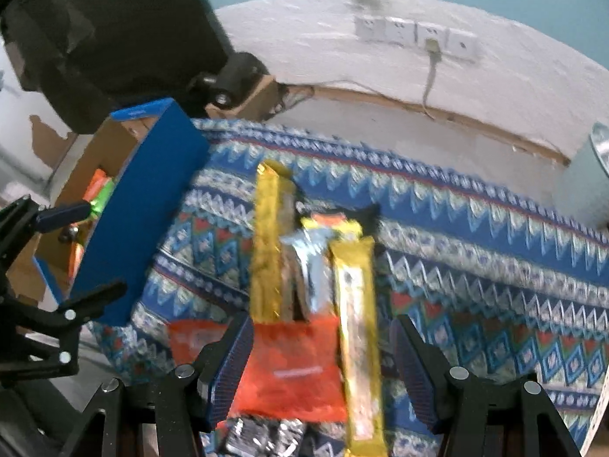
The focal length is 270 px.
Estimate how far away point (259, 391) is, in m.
0.18
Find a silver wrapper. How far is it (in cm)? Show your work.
Position in the image: (306, 244)
Edges: (305, 229), (331, 313)
Size in pixels = sqrt((331 - 305)^2 + (313 - 229)^2) = 88 px
Actual size: about 8.0 cm
Distance = focal length * actual size / size in pixels = 270 * 8.0 / 88 = 24.5 cm
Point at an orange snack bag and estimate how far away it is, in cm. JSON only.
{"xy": [291, 378], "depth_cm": 19.5}
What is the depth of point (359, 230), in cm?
26.3
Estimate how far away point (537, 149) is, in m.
0.62
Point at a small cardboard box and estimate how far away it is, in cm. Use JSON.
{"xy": [151, 147], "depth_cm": 27.3}
